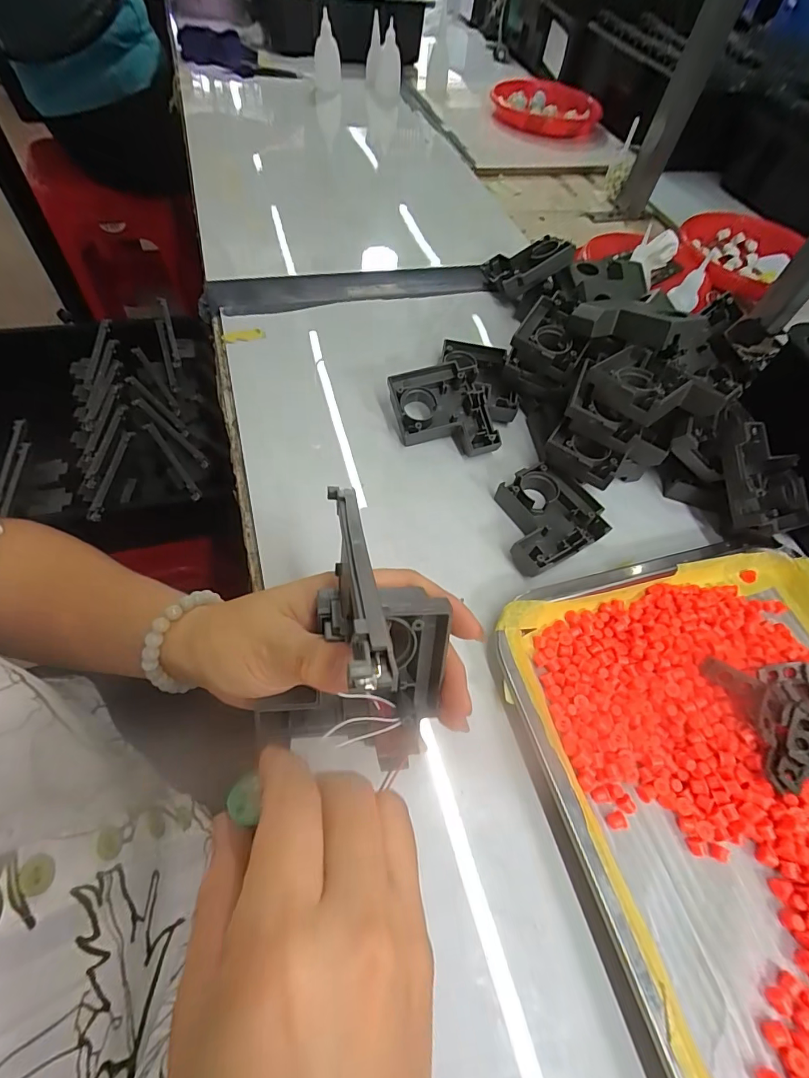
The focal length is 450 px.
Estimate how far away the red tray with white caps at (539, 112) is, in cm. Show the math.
Endpoints: (490, 95), (602, 117)
True span ~ 20.4 cm
Apparent span = sqrt((602 - 490)**2 + (117 - 95)**2) = 114 px
Distance = focal length * true span / apparent span = 450 * 20.4 / 114 = 80.5 cm
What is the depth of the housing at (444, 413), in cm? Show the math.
Endpoints: (442, 362), (472, 457)
True span ~ 8.5 cm
Apparent span = sqrt((472 - 442)**2 + (457 - 362)**2) = 100 px
Distance = focal length * true span / apparent span = 450 * 8.5 / 100 = 38.2 cm
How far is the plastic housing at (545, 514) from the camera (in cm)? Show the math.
Endpoints: (510, 558), (602, 507)
True span ~ 8.0 cm
Apparent span = sqrt((602 - 510)**2 + (558 - 507)**2) = 105 px
Distance = focal length * true span / apparent span = 450 * 8.0 / 105 = 34.3 cm
